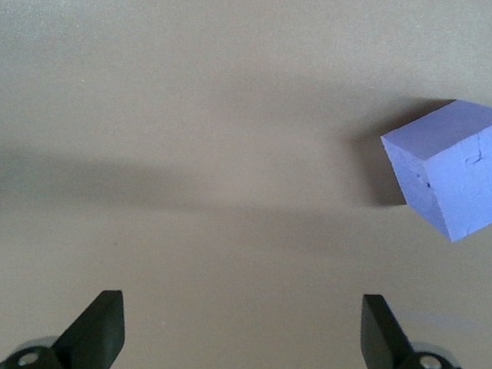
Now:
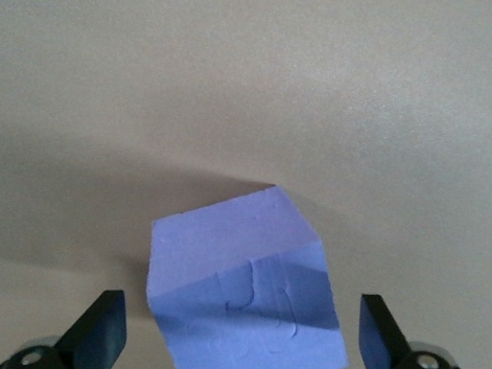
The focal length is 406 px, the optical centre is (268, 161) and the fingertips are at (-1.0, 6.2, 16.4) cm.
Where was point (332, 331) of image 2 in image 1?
out of view
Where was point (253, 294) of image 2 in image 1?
[480, 153]
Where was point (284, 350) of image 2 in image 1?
out of view
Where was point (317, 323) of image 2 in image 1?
out of view
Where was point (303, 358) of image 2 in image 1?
out of view
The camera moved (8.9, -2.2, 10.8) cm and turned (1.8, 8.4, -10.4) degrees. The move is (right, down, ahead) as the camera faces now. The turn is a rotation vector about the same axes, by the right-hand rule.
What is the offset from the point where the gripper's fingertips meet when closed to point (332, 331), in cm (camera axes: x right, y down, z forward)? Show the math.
Match in image 1: out of view, so can't triangulate
Estimated depth ≈ 14.8 cm
Right of the camera = (x - centre x) × depth / focal length = (332 - 268) × 14.8 / 406 = 2.3 cm
Down from the camera = (y - centre y) × depth / focal length = (331 - 161) × 14.8 / 406 = 6.2 cm
From the fingertips = (right, down, depth) - fingertips = (2.3, 6.2, 14.8) - (-1.0, 6.2, 16.4) = (3.3, 0.0, -1.6) cm
Between the fingers? maybe
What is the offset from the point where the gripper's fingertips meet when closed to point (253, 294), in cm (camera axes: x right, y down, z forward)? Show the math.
Match in image 1: (480, 153)
Lens distortion: small
Without the rotation = (480, 153) rotated by (-1.8, -8.4, 10.4) degrees = (407, 197)
Parallax in x = 407 - 253 = 154 px
Pixels from centre = 407 - 268 = 139 px
Depth = (focal length × move right - pixels from centre × move ahead) / parallax = (406 × 8.9 - 139 × 10.8) / 154 = (3613.4 - 1501.2) / 154 = 2112.2 / 154 = 13.7 cm
Right of the camera = (x - centre x) × depth / focal length = (253 - 268) × 13.7 / 406 = -0.5 cm
Down from the camera = (y - centre y) × depth / focal length = (294 - 161) × 13.7 / 406 = 4.5 cm
From the fingertips = (right, down, depth) - fingertips = (-0.5, 4.5, 13.7) - (-1.0, 6.2, 16.4) = (0.5, -1.7, -2.7) cm
Between the fingers? no
